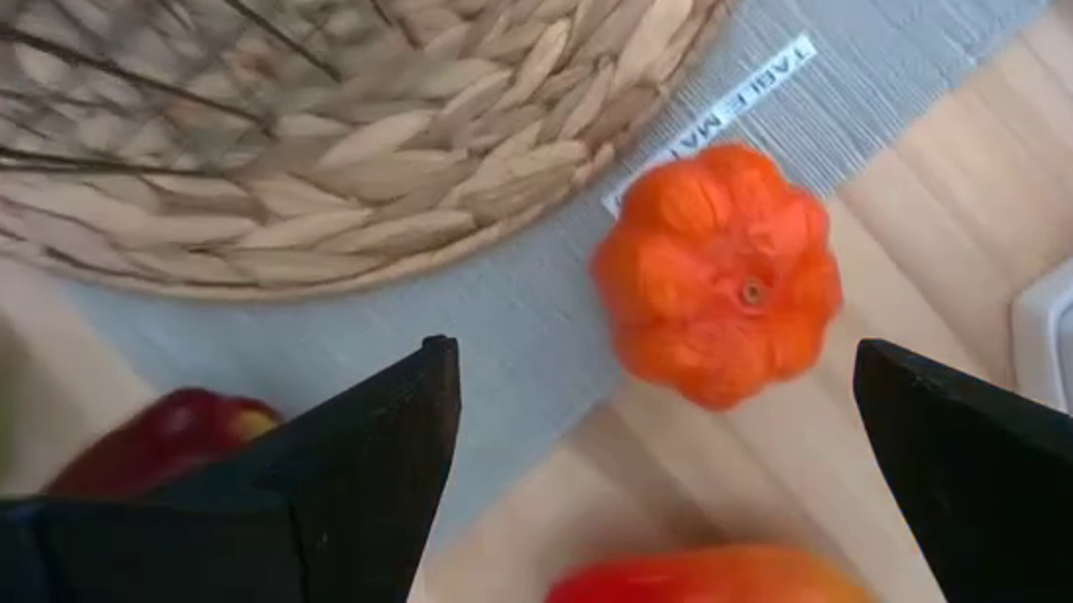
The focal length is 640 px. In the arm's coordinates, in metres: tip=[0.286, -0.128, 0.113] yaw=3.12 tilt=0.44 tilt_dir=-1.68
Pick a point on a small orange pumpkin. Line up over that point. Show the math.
Small orange pumpkin: at (716, 274)
Spot straight below the gripper: (633, 339)
Error right in the image ≈ 0.023 m
Error up in the image ≈ 0.018 m
Image right, in the arm's axes = (cos(yaw), sin(yaw)) = (cos(3.12), sin(3.12)) = (-1.000, 0.022)
Image up, in the arm's axes = (-sin(yaw), cos(yaw)) = (-0.022, -1.000)
Move = error right × image right + error up × image up = 0.023 × (-1.000, 0.022) + 0.018 × (-0.022, -1.000) = (-0.023, -0.017) m
Target = tip + move = (0.286, -0.128) + (-0.023, -0.017) = (0.263, -0.145) m
Length of the move = √((-0.023)² + (-0.017)²) = 0.029 m
Lined up before the move (within 0.02 m)? 0.029 ≥ 0.02, so no
